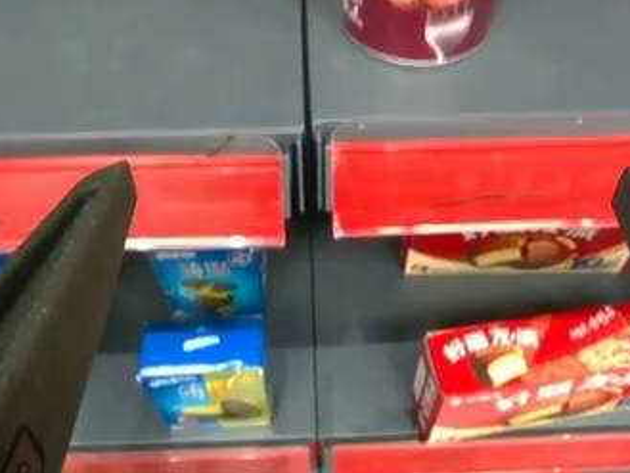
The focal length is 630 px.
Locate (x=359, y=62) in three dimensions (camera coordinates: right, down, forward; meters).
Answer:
(0.019, -0.074, 0.261)

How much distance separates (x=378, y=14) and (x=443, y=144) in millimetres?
59

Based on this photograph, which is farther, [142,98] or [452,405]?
[452,405]

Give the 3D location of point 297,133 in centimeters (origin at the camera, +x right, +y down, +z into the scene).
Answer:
(-0.6, -4.1, 24.3)

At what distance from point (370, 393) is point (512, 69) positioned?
0.385m

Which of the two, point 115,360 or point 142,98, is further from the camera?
point 115,360

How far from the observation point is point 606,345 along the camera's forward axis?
49.5 cm

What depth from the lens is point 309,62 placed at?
263 millimetres

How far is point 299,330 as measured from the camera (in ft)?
2.005

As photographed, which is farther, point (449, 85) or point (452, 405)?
point (452, 405)

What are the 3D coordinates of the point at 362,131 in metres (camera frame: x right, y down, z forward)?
(0.019, -0.041, 0.242)

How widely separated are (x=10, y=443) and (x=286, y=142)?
182mm

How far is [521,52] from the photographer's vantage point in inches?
10.26

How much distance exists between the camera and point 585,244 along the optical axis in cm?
60.1

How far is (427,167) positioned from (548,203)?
0.176 feet

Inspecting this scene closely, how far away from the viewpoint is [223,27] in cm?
27.6

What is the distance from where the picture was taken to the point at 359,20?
0.836ft

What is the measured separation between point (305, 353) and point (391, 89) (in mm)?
389

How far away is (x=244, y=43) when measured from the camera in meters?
0.270

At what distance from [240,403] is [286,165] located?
0.323 metres

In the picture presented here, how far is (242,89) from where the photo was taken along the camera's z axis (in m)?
0.255
